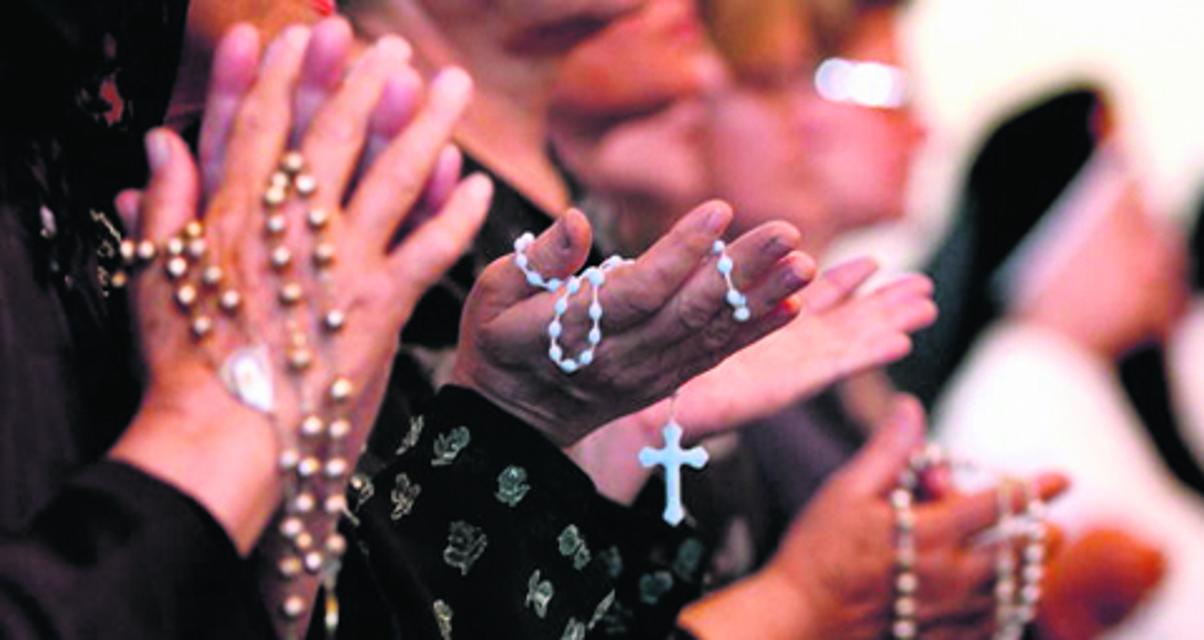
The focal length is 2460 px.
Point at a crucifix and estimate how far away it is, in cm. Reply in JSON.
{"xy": [673, 468], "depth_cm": 105.5}
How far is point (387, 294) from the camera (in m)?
0.965
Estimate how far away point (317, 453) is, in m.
0.952
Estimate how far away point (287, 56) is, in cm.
97.7
